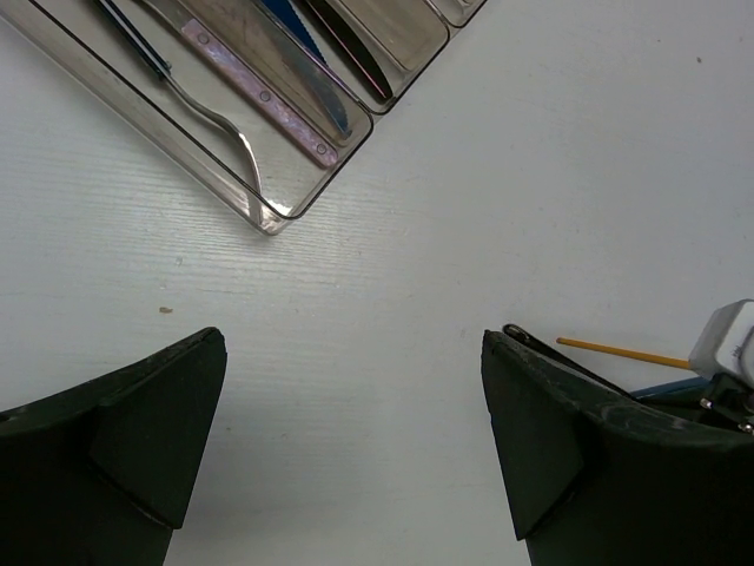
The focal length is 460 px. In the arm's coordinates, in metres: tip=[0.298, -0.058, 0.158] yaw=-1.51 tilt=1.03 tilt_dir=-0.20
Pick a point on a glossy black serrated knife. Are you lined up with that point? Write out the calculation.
Glossy black serrated knife: at (336, 30)
Spot straight below the gripper: (267, 333)
Error right in the picture ≈ 0.038 m
Error up in the picture ≈ 0.201 m
Picture right, in the arm's axes = (cos(yaw), sin(yaw)) = (cos(-1.51), sin(-1.51)) = (0.061, -0.998)
Picture up, in the arm's axes = (-sin(yaw), cos(yaw)) = (0.998, 0.061)
Move = error right * picture right + error up * picture up = 0.038 * (0.061, -0.998) + 0.201 * (0.998, 0.061) = (0.203, -0.026) m
New position = tip + move = (0.298, -0.058) + (0.203, -0.026) = (0.501, -0.084) m
Distance to move = sqrt(0.203^2 + (-0.026)^2) = 0.205 m
Lined up (within 0.02 m)? 0.205 >= 0.02, so no
